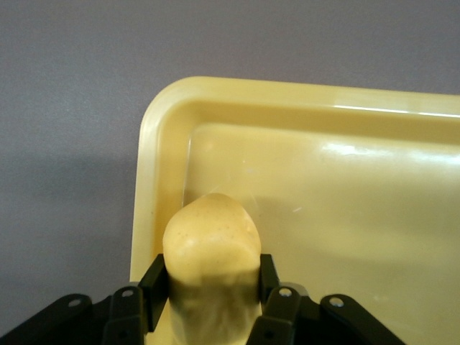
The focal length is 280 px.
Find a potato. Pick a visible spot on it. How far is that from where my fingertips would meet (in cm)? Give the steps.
Where the fingertips would meet: at (214, 280), depth ≈ 16.4 cm
Potato: at (211, 241), depth ≈ 12.1 cm
Forward = object depth − fingertip depth = 12.1 − 16.4 = -4.3 cm
Right of the fingertips ≈ 0.1 cm
Down from the fingertips ≈ -3.4 cm
Distance = √(forward² + right² + down²) = √((-4.3)² + 0.1² + (-3.4)²) = 5.5 cm
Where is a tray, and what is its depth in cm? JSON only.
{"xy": [343, 174], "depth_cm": 18.7}
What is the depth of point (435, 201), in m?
0.18
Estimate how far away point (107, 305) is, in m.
0.11
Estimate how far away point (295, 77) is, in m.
0.19
